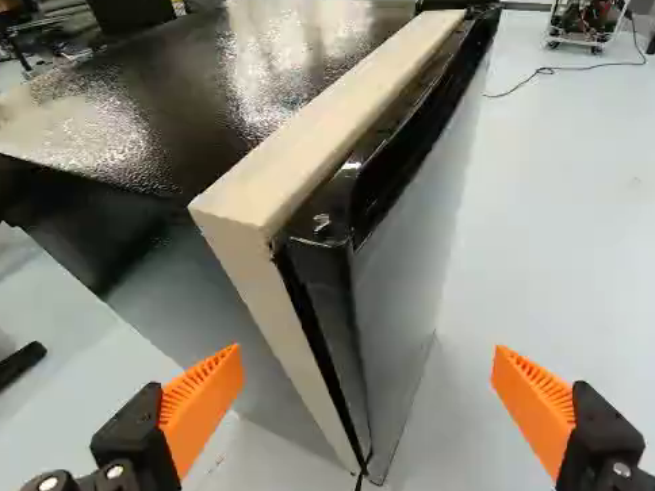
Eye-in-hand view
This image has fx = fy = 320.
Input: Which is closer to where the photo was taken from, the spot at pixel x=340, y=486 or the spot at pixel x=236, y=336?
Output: The spot at pixel x=236, y=336
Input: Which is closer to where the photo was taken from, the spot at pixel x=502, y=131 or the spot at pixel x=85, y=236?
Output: The spot at pixel x=85, y=236
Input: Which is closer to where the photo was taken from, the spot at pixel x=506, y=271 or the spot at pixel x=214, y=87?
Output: The spot at pixel x=214, y=87
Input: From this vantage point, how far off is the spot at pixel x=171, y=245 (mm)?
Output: Around 235 mm
